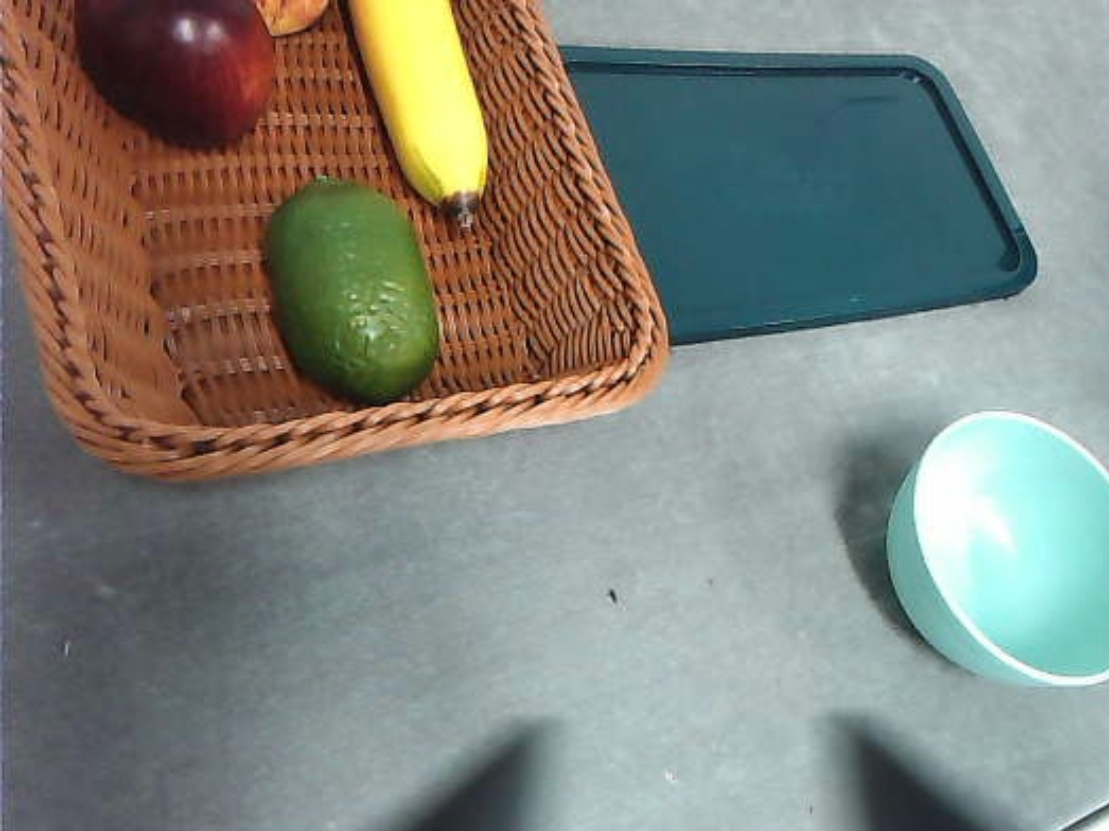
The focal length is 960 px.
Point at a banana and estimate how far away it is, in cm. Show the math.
Position in the image: (420, 90)
Edges: (384, 120), (476, 93)
Size in pixels = sqrt((476 - 384)**2 + (120 - 93)**2) = 96 px
Physical size ~ 3.7 cm
Depth = focal length * physical size / size in pixels = 960 * 3.7 / 96 = 37.0 cm
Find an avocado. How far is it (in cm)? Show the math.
Position in the image: (355, 289)
Edges: (272, 315), (424, 267)
Size in pixels = sqrt((424 - 272)**2 + (315 - 267)**2) = 159 px
Physical size ~ 5.4 cm
Depth = focal length * physical size / size in pixels = 960 * 5.4 / 159 = 32.6 cm
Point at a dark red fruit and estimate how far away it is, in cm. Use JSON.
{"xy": [181, 60], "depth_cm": 32.7}
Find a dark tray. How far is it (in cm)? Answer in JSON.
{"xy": [796, 189], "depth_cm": 50.3}
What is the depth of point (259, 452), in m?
0.29
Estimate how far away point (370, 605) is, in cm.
34.1
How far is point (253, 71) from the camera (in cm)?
34.6
